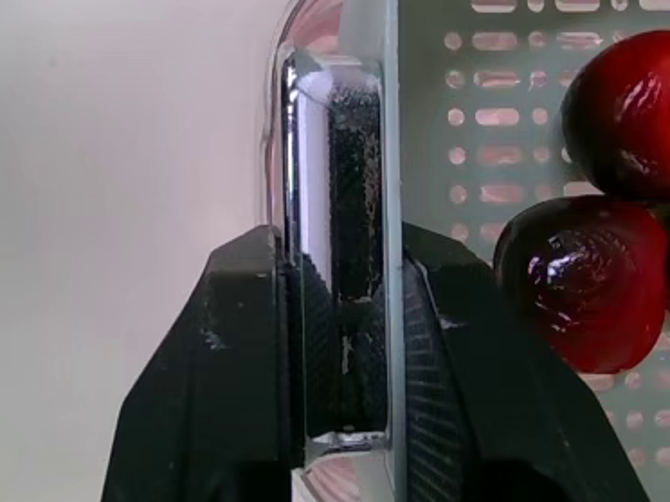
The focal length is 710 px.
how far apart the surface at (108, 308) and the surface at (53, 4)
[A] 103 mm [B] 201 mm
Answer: A
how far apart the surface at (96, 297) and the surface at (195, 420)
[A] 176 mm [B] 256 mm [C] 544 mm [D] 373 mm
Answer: A
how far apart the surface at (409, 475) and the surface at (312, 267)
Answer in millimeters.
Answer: 24 mm.
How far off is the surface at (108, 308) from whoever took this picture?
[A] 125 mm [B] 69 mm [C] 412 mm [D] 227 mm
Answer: D
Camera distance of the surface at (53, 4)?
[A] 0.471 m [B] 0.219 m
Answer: B
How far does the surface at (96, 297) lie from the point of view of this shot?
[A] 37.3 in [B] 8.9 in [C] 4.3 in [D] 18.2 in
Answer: B
